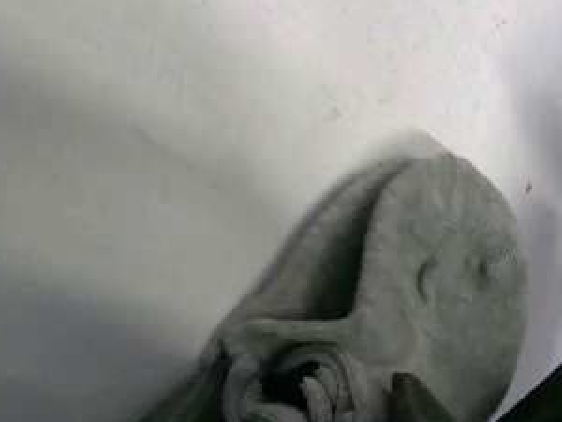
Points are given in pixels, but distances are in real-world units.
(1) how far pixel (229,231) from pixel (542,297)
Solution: About 13.9 centimetres.
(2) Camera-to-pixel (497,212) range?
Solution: About 17.9 centimetres.
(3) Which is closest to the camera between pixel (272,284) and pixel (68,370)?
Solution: Pixel (68,370).
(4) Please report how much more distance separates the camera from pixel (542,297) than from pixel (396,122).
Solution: About 7.0 centimetres.
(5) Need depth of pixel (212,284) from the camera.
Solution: About 14.5 centimetres.
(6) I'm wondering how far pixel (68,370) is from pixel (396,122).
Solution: About 9.0 centimetres.
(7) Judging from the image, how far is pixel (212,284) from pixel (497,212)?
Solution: About 7.6 centimetres.
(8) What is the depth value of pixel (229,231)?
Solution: About 14.5 centimetres.
